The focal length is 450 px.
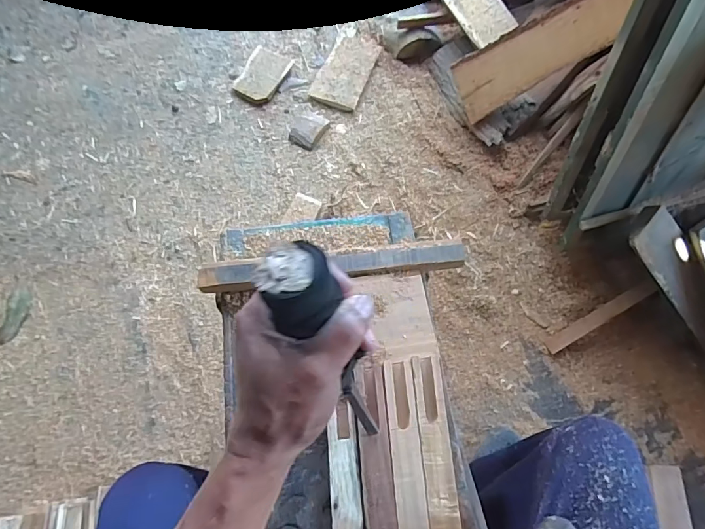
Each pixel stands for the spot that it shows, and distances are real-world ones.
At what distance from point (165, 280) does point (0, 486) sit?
1.688 feet

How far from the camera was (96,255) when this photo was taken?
114.6 cm

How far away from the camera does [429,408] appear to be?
0.472 metres

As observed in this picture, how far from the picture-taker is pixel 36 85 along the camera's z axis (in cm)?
134.7

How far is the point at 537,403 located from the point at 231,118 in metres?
1.086

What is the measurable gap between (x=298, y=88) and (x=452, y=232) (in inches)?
24.72

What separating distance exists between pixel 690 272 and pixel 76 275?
1395mm

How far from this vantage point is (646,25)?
66.1 cm

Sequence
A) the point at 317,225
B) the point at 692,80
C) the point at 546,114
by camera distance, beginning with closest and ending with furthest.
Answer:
1. the point at 317,225
2. the point at 692,80
3. the point at 546,114

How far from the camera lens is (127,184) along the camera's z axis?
1.215 meters

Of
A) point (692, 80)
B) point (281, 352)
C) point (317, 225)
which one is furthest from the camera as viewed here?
point (692, 80)

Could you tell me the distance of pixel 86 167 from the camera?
1.237 meters

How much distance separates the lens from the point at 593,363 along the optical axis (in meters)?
1.015

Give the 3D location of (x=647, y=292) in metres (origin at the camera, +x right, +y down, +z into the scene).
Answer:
(0.672, 0.065, 0.972)

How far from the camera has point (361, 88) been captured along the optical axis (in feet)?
4.235

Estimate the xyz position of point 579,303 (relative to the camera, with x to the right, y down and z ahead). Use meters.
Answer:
(0.552, 0.094, 1.049)

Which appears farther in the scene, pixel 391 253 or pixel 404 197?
pixel 404 197

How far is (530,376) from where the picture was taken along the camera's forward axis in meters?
1.004

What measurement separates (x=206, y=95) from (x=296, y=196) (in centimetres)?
43.0

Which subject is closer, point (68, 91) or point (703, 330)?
point (703, 330)

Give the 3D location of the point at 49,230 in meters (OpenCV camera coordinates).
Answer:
(-0.759, -0.085, 1.184)

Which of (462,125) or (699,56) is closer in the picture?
(699,56)

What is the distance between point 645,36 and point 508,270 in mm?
567
